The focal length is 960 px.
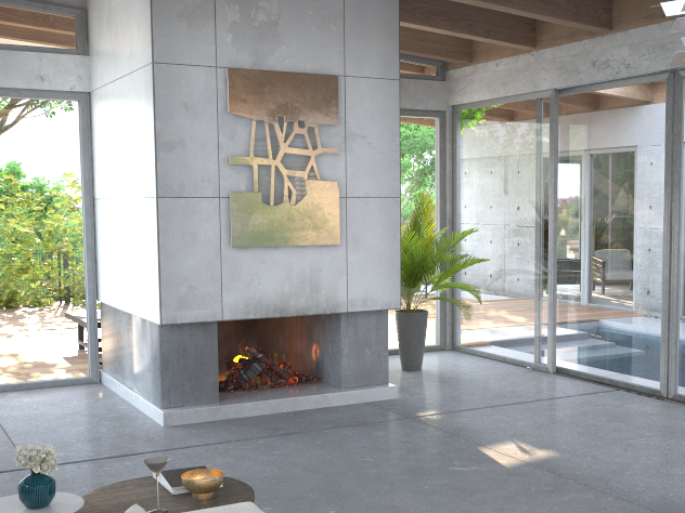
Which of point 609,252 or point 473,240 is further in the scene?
point 473,240

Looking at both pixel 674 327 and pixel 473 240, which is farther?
pixel 473 240

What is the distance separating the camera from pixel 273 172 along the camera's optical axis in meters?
7.53

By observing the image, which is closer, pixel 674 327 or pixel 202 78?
pixel 202 78

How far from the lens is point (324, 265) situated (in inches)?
307

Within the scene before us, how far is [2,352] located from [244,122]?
326 centimetres

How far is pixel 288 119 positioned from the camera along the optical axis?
756cm

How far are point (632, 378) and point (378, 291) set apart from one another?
2.41 metres

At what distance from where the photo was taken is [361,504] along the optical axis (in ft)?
17.3

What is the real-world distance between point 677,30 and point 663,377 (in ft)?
18.8

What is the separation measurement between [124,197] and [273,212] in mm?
1359

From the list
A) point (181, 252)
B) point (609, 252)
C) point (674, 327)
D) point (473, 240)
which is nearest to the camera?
point (181, 252)

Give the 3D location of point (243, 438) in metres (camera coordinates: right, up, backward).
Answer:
(-0.70, -1.30, -6.84)

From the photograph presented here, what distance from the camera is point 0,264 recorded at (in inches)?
346

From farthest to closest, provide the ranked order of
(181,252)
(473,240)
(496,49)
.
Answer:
1. (473,240)
2. (496,49)
3. (181,252)

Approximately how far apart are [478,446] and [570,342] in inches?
115

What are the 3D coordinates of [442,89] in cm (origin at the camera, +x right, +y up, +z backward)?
(111, 184, -1063)

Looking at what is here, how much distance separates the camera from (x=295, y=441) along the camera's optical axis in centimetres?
675

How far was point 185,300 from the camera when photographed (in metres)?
7.31

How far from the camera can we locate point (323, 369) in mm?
8370

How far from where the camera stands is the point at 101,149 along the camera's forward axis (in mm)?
8729

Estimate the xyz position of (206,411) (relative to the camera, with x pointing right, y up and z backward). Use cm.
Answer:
(-104, -119, -742)

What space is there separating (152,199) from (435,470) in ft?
9.77
